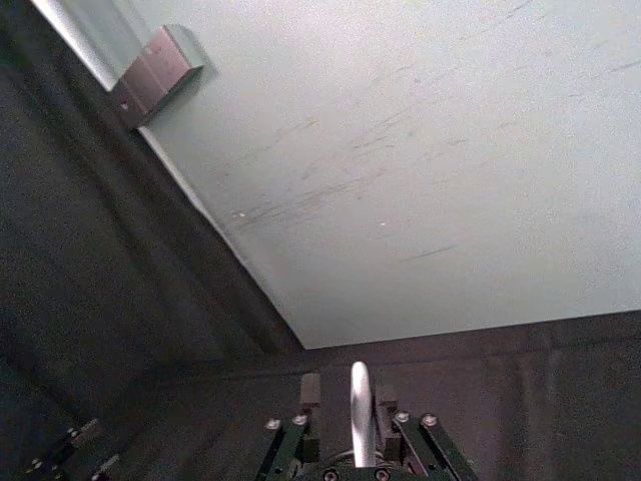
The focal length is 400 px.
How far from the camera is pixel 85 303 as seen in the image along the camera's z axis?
0.863 meters

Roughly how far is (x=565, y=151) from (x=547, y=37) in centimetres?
16.2

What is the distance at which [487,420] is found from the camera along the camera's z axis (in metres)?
0.348

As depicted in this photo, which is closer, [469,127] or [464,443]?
[464,443]

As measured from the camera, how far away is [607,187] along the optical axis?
0.578 metres

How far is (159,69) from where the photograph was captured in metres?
0.766

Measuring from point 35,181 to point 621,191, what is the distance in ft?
3.503

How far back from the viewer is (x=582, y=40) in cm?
50.3

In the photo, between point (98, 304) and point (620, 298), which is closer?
point (620, 298)

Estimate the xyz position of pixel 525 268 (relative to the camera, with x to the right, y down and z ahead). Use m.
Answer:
(0.368, 0.049, 0.703)

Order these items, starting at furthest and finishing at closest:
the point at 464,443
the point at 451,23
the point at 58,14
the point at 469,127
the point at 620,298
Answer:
the point at 58,14 > the point at 620,298 > the point at 469,127 > the point at 451,23 > the point at 464,443

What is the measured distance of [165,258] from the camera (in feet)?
3.129

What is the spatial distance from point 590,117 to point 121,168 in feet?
2.968

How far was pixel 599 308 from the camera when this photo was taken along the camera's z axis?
0.683 metres

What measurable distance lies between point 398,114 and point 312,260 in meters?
0.393

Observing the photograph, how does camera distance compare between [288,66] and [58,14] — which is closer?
[288,66]

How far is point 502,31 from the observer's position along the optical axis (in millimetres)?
534

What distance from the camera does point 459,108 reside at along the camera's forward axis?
61.0 centimetres

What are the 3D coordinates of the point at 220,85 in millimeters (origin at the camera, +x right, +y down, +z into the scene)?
(-195, -305, 773)

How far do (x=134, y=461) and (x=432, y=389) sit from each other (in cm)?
48.9

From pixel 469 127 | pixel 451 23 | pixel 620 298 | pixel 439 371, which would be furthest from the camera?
pixel 620 298

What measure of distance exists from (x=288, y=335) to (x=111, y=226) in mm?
515

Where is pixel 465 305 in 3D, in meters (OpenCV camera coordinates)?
(0.296, 0.131, 0.802)
